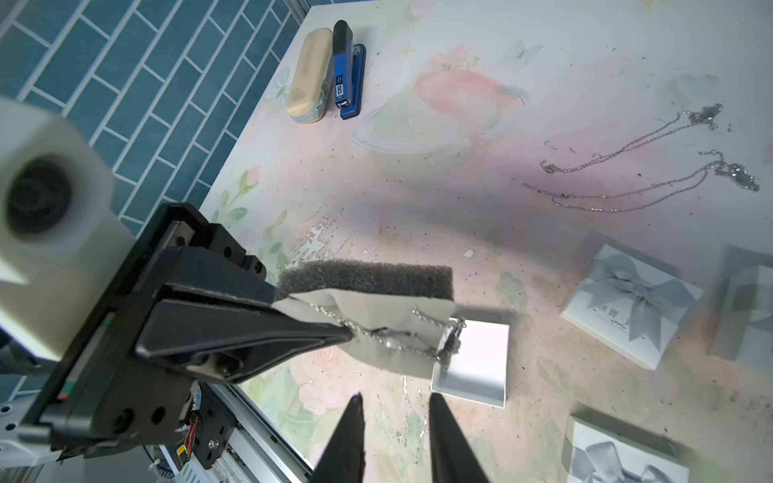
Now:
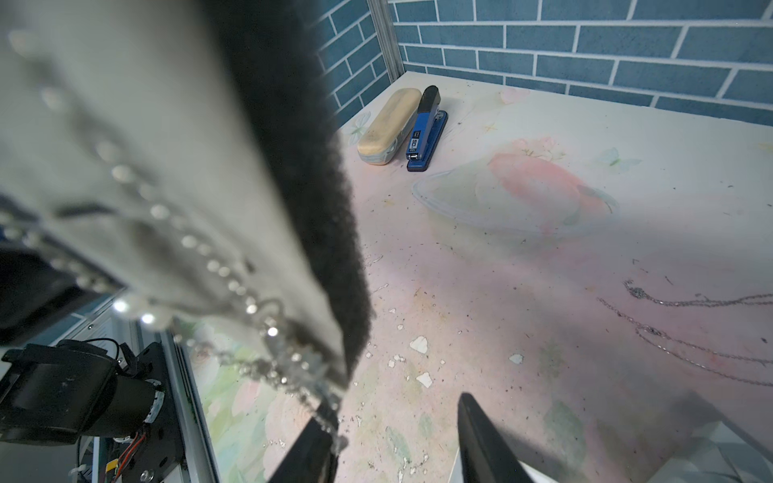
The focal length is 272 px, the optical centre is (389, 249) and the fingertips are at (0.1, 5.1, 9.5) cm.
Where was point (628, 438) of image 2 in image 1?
[554, 280]
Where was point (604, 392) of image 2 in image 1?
[534, 253]
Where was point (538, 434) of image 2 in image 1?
[493, 300]
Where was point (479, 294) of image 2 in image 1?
[431, 213]
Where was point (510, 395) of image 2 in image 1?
[469, 281]
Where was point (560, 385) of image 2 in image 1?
[503, 260]
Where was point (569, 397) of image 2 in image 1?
[511, 267]
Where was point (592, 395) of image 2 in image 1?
[526, 259]
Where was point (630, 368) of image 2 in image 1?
[550, 229]
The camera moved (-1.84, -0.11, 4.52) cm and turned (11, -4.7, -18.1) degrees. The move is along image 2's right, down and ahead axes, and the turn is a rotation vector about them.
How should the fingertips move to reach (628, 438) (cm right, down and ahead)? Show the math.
In image 1: (554, 280)
Lens distortion: small
Corrected for the turn = (554, 280) rotated by (-11, 4.7, 18.1) degrees = (569, 398)
Disparity in x = 569 − 628 = -59 px
Pixels from centre = 569 − 389 = 180 px
Depth = (focal length × move right − pixels from centre × move ahead) / disparity = (272 × (-1.84) − 180 × 4.52) / (-59) = (-500.48 − 813.6) / (-59) = -1314.08 / (-59) = 22.3 cm
Right of the camera ≈ 19.6 cm
Down from the camera ≈ 14.5 cm
Offset = (right, down, depth) − fingertips = (19.6, 14.5, 22.3) − (0.1, 5.1, 9.5) = (19.5, 9.4, 12.8) cm
Between the fingers? no
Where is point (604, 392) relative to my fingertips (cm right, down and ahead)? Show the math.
In image 1: (534, 253)
Lens distortion: small
Corrected for the turn = (534, 253) rotated by (-11, 4.7, 18.1) degrees = (552, 360)
Disparity in x = 552 − 604 = -52 px
Pixels from centre = 552 − 389 = 163 px
Depth = (focal length × move right − pixels from centre × move ahead) / disparity = (272 × (-1.84) − 163 × 4.52) / (-52) = (-500.48 − 736.76) / (-52) = -1237.24 / (-52) = 23.8 cm
Right of the camera ≈ 18.8 cm
Down from the camera ≈ 11.6 cm
Offset = (right, down, depth) − fingertips = (18.8, 11.6, 23.8) − (0.1, 5.1, 9.5) = (18.7, 6.5, 14.3) cm
Between the fingers? no
